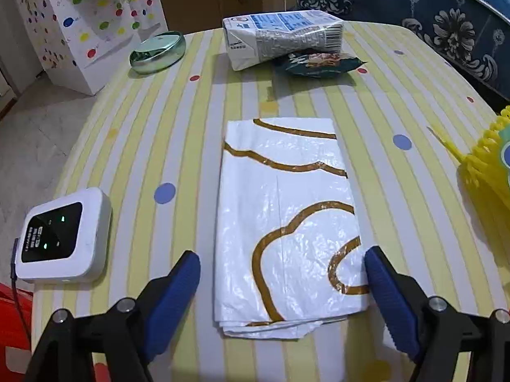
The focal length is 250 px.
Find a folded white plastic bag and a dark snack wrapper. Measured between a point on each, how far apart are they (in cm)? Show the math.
Folded white plastic bag: pixel (286, 217), depth: about 12.5 cm
Dark snack wrapper: pixel (319, 63), depth: about 17.9 cm
Gap across the image: about 11.6 cm
Depth gap = 17.9 - 12.5 = 5.4 cm
Distance = sqrt(gap across the image^2 + depth gap^2) = sqrt(11.6^2 + 5.4^2) = 12.8 cm
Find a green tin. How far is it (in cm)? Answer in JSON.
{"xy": [158, 52], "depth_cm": 22.1}
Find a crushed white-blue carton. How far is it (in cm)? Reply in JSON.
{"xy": [282, 38], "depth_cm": 18.2}
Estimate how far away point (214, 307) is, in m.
0.105
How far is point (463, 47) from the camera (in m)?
0.341
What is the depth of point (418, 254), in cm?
11.9
